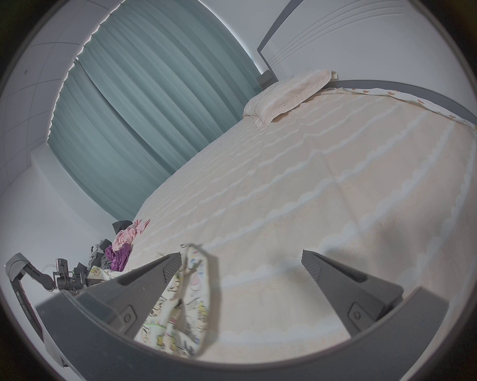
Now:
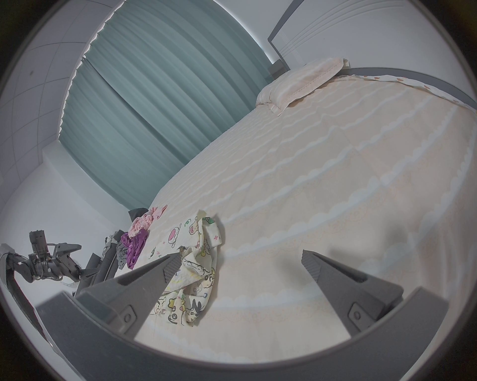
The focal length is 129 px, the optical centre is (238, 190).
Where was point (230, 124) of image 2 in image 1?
[218, 135]
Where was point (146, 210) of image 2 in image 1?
[130, 222]
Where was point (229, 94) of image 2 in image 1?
[217, 104]
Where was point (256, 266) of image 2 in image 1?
[222, 303]
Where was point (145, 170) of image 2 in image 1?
[131, 178]
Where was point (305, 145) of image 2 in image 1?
[283, 171]
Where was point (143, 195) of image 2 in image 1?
[130, 204]
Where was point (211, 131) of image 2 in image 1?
[198, 141]
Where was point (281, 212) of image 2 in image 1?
[250, 249]
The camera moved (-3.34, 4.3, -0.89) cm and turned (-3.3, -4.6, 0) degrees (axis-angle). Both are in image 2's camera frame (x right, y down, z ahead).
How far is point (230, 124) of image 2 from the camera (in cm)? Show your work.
Same point in image 1: (218, 135)
Lens distortion: too large to triangulate
Depth by eye ≈ 138.7 cm
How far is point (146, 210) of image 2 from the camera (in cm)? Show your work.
Same point in image 1: (130, 222)
Lens distortion: too large to triangulate
Depth by eye ≈ 84.4 cm
